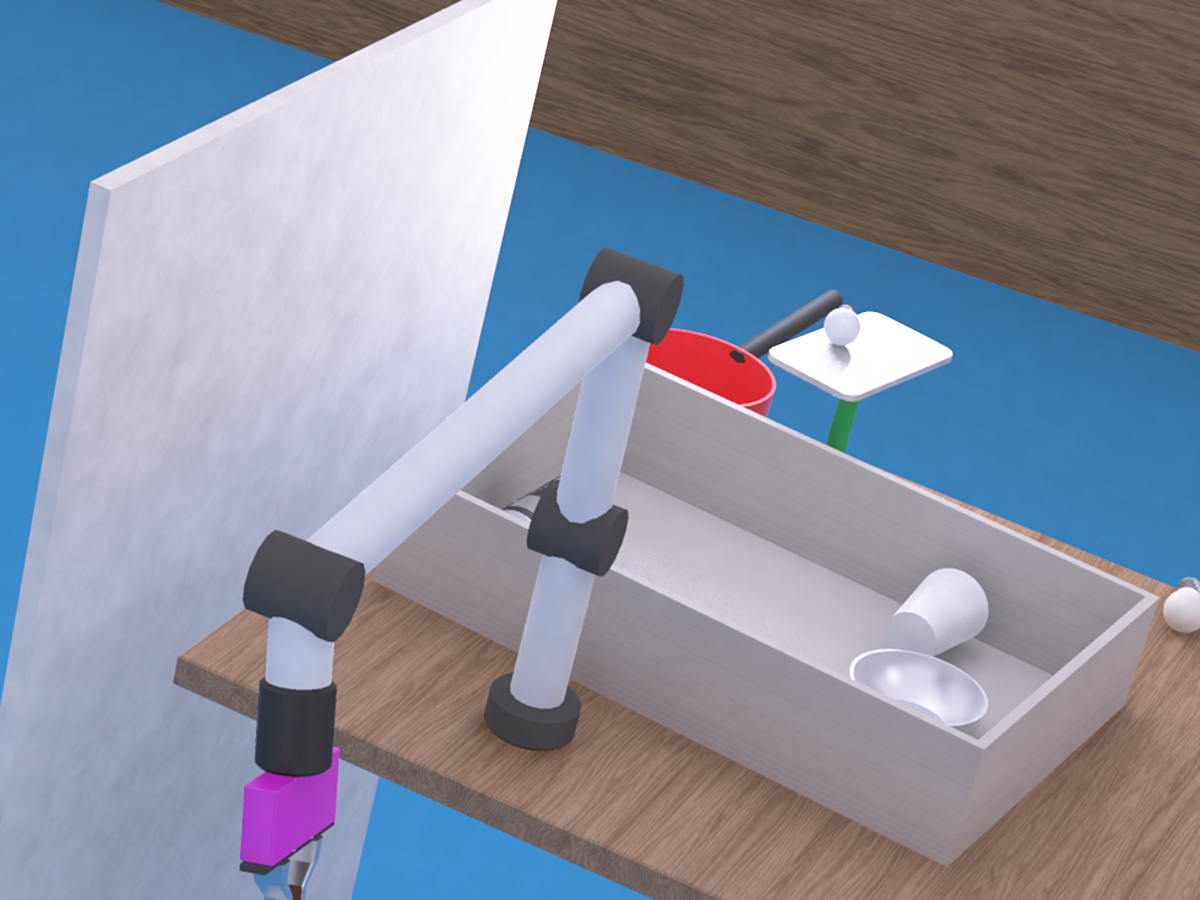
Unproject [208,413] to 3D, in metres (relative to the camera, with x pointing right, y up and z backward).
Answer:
(-0.360, 0.034, -3.322)

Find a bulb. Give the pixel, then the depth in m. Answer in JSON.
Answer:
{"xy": [842, 326], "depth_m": 3.573}

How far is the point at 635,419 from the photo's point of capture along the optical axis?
3577 millimetres

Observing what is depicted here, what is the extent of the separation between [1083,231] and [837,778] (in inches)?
144.35

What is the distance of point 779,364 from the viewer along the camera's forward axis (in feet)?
11.598

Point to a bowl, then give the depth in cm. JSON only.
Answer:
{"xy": [923, 685], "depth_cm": 331.4}

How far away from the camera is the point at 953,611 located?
132.49 inches

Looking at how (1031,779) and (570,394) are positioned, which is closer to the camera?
(1031,779)

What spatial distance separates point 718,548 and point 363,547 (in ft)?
3.113

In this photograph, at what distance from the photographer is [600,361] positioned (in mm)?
2866

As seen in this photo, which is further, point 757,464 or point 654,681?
point 757,464

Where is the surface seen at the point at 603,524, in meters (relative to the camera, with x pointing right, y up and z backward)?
(0.003, -0.062, -3.010)

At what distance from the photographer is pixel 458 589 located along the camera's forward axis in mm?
3255

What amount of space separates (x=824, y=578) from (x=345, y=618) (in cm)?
99.7

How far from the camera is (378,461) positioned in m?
3.774

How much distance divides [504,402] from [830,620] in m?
0.755

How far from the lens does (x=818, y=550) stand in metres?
3.514

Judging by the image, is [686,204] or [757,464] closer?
[757,464]

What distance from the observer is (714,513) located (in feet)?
11.688
